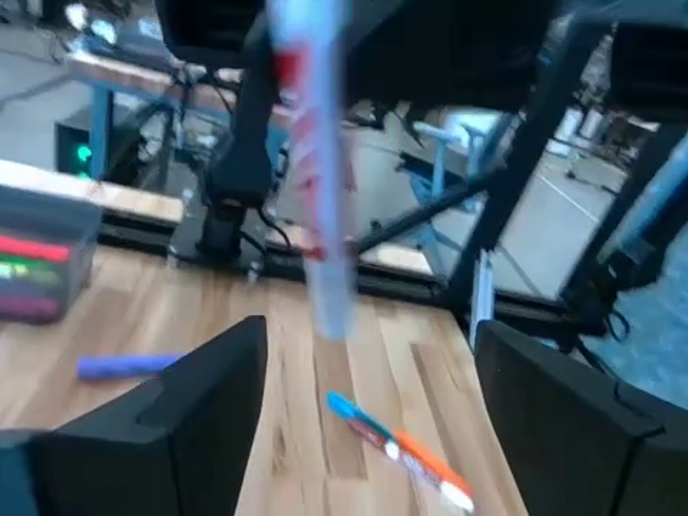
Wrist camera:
point (254,379) further than 20 centimeters from cam
Answer yes or no.
=> no
Has point (449,141) got more than 400 centimeters of space between it and the camera? Answer yes or no.
=> no
What's the depth to point (424,241), in centimeters?
=> 287.3
distance camera point (634,27)
Measure in centimeters.
=> 13.4
What's the distance from my viewpoint to point (555,483), in centimeters?
=> 7.6
How far does point (5,422) lie from the point of view of this shot, in centimeters?
=> 36.3
Is point (82,119) less than 500 centimeters away from where the picture was taken? Answer yes or no.
=> yes
